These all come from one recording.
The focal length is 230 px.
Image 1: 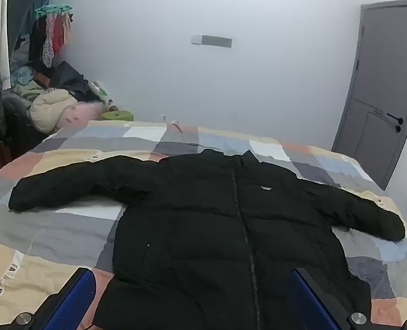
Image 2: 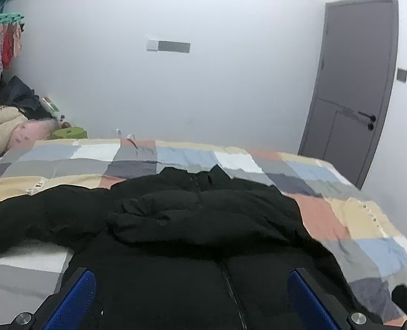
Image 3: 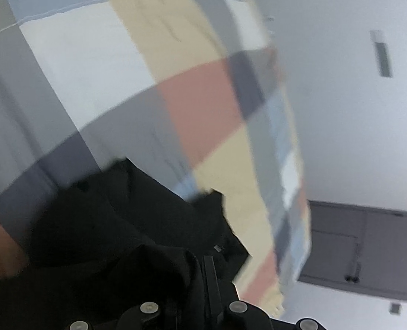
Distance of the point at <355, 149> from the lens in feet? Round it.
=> Approximately 5 feet.
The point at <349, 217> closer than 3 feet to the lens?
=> Nope.
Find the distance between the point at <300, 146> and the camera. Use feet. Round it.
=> I'd say 6 feet.
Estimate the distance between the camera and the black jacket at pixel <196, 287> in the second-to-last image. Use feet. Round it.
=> I'd estimate 1 foot.
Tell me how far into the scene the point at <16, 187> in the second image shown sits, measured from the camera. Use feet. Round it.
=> The camera is 2 feet from the point at <16, 187> in the second image shown.
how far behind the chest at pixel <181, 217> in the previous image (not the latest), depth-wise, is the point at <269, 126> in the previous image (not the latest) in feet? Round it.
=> 6 feet.
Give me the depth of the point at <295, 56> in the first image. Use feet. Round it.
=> Approximately 6 feet.
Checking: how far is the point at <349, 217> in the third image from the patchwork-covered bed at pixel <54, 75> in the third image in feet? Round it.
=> ~7 feet
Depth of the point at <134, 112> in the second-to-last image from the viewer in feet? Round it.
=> 6 feet from the camera.
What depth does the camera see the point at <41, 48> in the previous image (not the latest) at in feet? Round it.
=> Estimated at 5 feet.
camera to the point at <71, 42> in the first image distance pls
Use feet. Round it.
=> Close to 6 feet.
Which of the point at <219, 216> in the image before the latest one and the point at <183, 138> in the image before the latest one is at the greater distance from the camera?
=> The point at <183, 138> in the image before the latest one is the farther one.
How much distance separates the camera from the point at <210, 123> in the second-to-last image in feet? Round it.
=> Roughly 7 feet.
